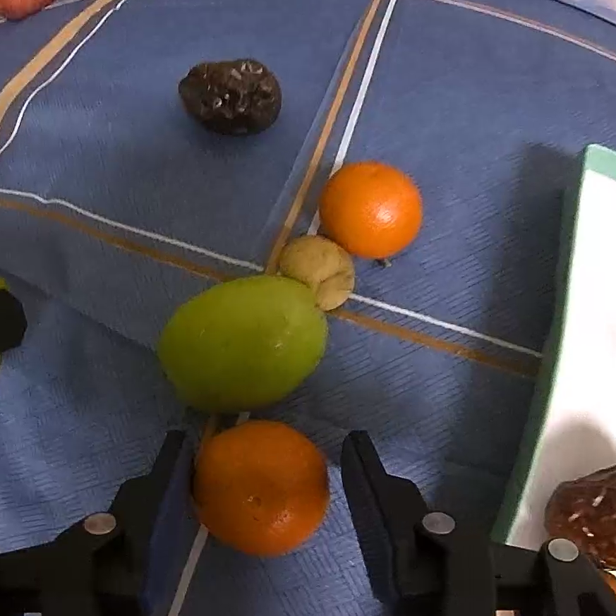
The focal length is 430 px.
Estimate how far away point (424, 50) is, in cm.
18.2
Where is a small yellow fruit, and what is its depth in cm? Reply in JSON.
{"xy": [314, 262], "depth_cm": 13.0}
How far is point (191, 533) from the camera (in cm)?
12.9
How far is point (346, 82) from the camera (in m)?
0.180
